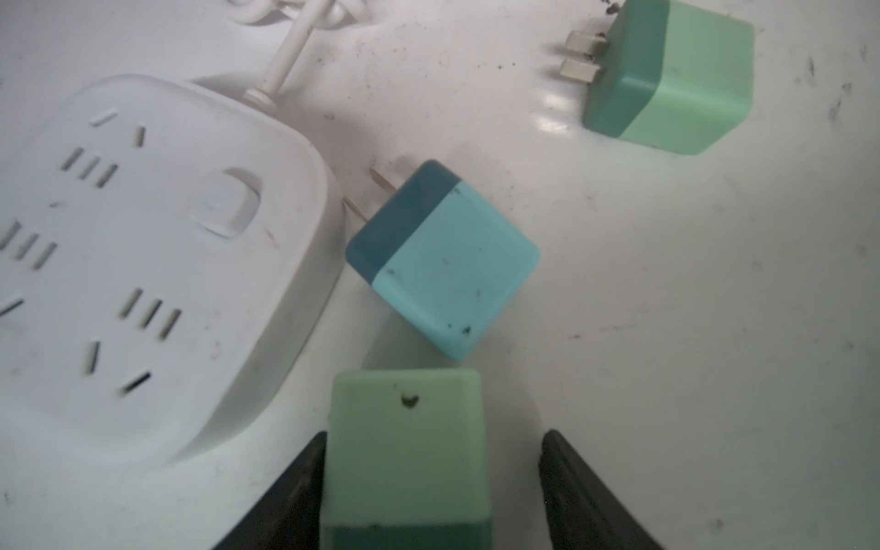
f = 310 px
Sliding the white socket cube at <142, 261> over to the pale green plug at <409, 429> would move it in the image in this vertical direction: down.
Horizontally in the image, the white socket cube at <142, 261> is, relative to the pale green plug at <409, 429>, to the left.
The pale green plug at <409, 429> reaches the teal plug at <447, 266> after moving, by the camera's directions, 0.4 inches to the right, 1.5 inches up and 0.3 inches forward.
